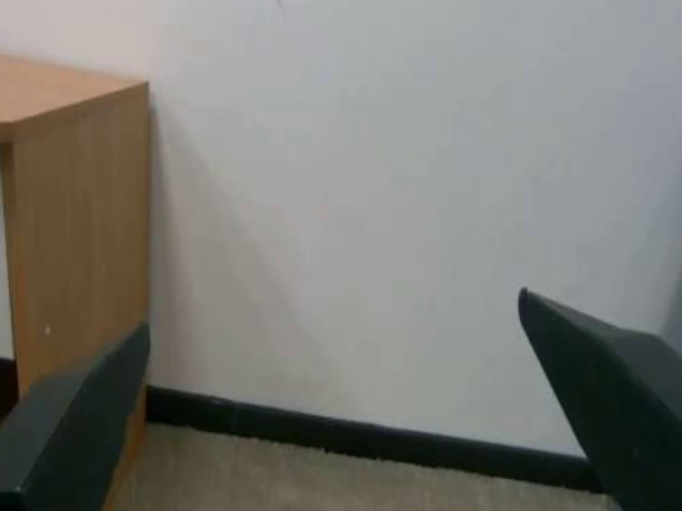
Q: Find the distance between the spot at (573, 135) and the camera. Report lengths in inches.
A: ~27.4 in.
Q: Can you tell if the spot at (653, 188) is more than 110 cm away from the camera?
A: No.
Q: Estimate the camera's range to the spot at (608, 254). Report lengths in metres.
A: ~0.746 m.
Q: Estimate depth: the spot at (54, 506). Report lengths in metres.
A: ~0.077 m.
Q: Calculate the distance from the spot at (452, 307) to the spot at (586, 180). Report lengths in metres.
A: ~0.240 m.
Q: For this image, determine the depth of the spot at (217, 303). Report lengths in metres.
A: ~0.736 m.
